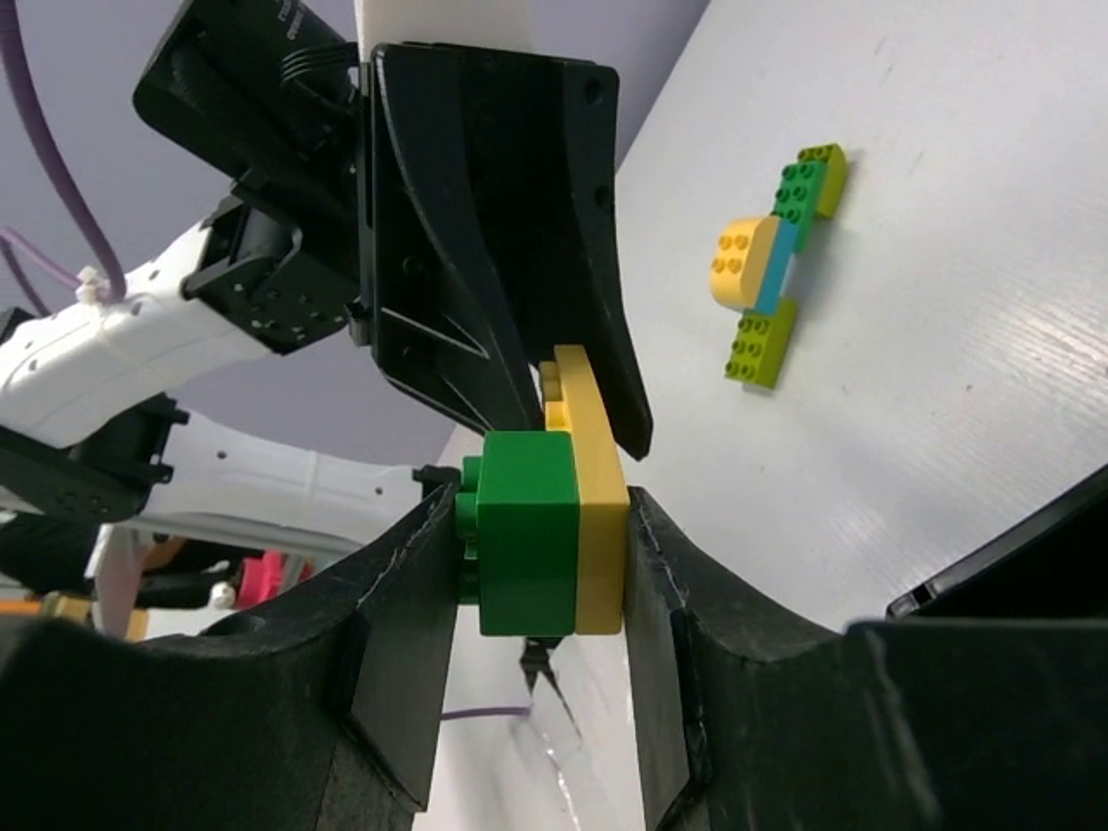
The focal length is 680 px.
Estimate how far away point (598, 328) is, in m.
0.21
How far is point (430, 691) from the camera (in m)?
0.11
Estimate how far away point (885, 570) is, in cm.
37.5
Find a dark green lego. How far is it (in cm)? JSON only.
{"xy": [516, 502], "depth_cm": 12.7}
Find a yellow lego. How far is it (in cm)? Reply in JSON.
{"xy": [575, 411], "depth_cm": 16.5}
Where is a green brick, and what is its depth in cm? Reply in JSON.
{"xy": [764, 336], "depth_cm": 47.3}
